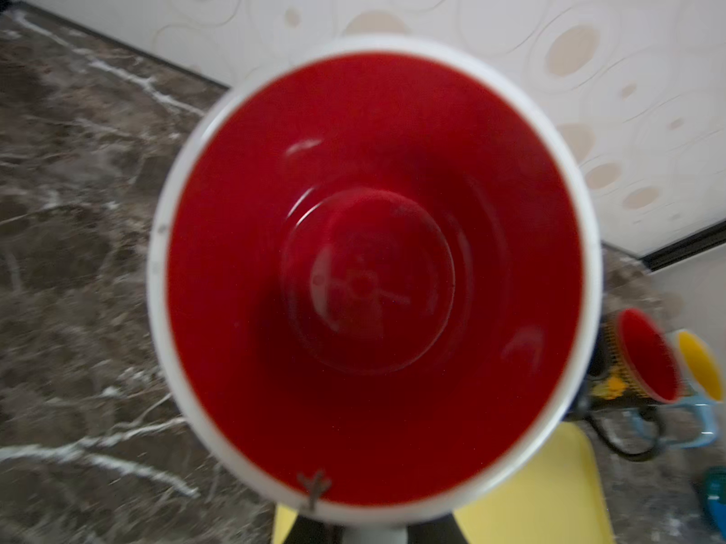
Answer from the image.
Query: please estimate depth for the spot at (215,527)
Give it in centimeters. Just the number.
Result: 23.1
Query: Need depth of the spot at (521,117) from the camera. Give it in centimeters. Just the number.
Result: 6.0
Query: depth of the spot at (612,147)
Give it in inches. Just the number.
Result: 19.2
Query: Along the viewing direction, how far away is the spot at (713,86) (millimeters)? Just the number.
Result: 401
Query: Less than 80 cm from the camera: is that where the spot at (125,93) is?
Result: yes
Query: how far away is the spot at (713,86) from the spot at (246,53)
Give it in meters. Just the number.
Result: 0.632
